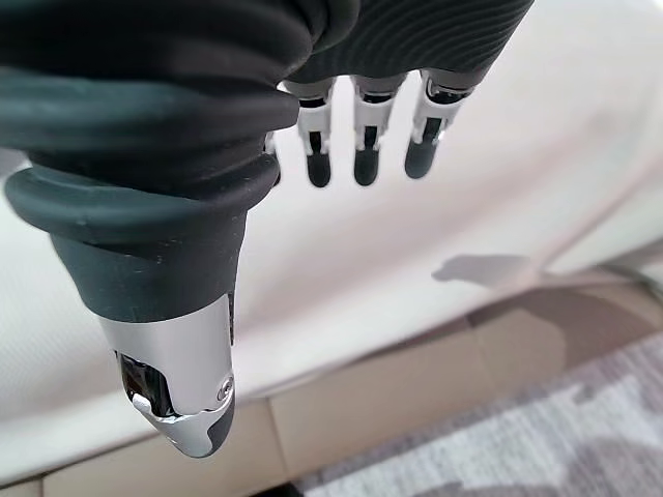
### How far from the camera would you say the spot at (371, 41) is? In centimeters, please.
8.6

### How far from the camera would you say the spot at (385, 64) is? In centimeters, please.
9.3

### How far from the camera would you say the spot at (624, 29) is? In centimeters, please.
27.9

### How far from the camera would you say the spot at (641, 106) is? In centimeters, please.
28.1

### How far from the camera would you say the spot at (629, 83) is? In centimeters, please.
28.3

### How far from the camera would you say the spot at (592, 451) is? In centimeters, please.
50.6

